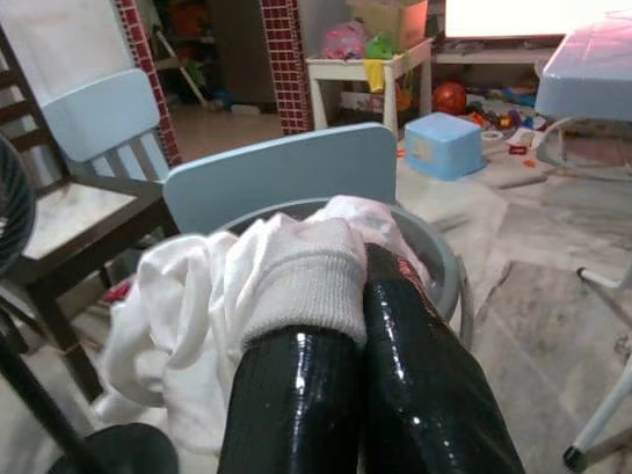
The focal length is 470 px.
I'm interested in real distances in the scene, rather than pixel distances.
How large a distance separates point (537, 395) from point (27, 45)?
1.556 metres

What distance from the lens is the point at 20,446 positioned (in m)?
1.069

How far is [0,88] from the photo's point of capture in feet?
3.791

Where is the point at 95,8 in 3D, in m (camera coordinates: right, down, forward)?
(-0.658, -0.681, 1.365)

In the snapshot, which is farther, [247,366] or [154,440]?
[154,440]

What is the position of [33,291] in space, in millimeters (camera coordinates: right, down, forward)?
(-539, 104, 876)

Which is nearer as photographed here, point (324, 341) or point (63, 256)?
point (324, 341)

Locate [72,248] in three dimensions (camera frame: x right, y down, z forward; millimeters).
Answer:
(-503, 25, 951)

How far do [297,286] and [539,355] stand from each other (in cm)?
123.1

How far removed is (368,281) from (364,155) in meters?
0.709

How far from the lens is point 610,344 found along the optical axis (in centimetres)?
113.1

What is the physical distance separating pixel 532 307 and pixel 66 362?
1.161 m

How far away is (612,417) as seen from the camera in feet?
3.189

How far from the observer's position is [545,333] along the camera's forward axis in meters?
1.189

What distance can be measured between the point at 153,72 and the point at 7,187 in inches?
42.27

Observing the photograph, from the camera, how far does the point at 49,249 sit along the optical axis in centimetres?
95.9

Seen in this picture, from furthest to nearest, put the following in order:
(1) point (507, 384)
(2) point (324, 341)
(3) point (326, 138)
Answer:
1. (1) point (507, 384)
2. (3) point (326, 138)
3. (2) point (324, 341)

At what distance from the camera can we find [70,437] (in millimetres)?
856

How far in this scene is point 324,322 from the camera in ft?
0.205

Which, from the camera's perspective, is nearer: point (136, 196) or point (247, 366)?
point (247, 366)

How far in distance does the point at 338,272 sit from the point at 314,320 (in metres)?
0.010

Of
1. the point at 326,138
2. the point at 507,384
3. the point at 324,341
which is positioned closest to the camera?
the point at 324,341

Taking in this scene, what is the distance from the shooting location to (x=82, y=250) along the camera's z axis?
0.946m
